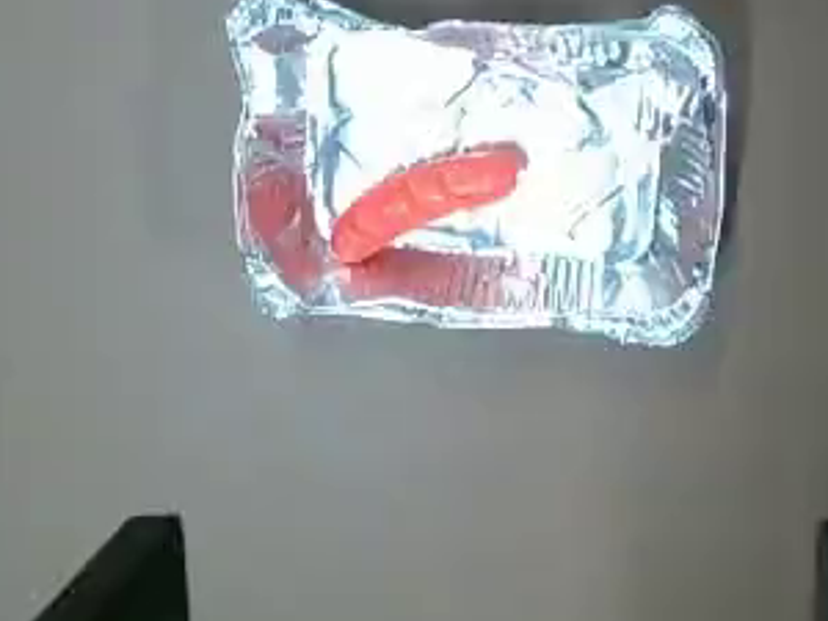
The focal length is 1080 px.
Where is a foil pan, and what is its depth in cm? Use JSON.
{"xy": [600, 244], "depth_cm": 52.9}
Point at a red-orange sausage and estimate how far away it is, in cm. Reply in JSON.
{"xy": [465, 180], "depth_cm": 51.7}
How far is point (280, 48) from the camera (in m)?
0.497
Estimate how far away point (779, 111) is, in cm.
52.1
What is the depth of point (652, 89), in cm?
50.0
